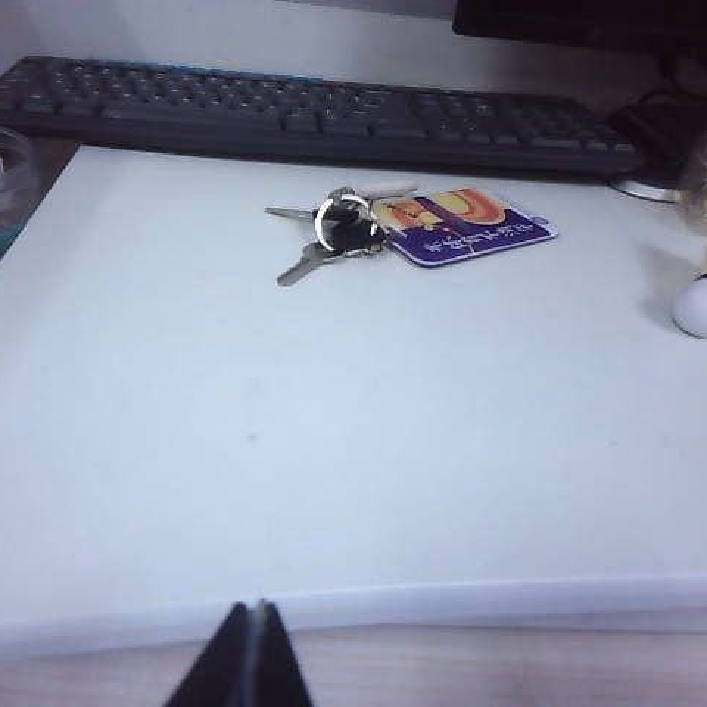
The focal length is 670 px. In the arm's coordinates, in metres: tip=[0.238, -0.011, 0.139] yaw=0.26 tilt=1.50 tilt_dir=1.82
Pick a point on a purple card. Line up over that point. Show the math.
Purple card: pixel (449, 227)
Where the gripper would land: below the image
Error right in the image ~ 0.085 m
Error up in the image ~ 0.298 m
Image right, in the arm's axes = (cos(yaw), sin(yaw)) = (cos(0.26), sin(0.26)) = (0.966, 0.257)
Image up, in the arm's axes = (-sin(yaw), cos(yaw)) = (-0.257, 0.966)
Move = error right * image right + error up * image up = 0.085 * (0.966, 0.257) + 0.298 * (-0.257, 0.966) = (0.006, 0.310) m
New position = tip + move = (0.238, -0.011) + (0.006, 0.310) = (0.244, 0.299) m
Length of the move = sqrt(0.006**2 + 0.310**2) = 0.310 m
Lined up before the move (within 0.02 m)? 0.310 >= 0.02, so no
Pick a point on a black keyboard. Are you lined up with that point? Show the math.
Black keyboard: pixel (142, 106)
Where the gripper would land: below the image
Error right in the image ~ -0.107 m
Error up in the image ~ 0.385 m
Image right, in the arm's axes = (cos(yaw), sin(yaw)) = (cos(0.26), sin(0.26)) = (0.966, 0.257)
Image up, in the arm's axes = (-sin(yaw), cos(yaw)) = (-0.257, 0.966)
Move = error right * image right + error up * image up = -0.107 * (0.966, 0.257) + 0.385 * (-0.257, 0.966) = (-0.202, 0.344) m
New position = tip + move = (0.238, -0.011) + (-0.202, 0.344) = (0.036, 0.333) m
Length of the move = sqrt((-0.202)**2 + 0.344**2) = 0.399 m
Lined up (within 0.02 m)? 0.399 >= 0.02, so no
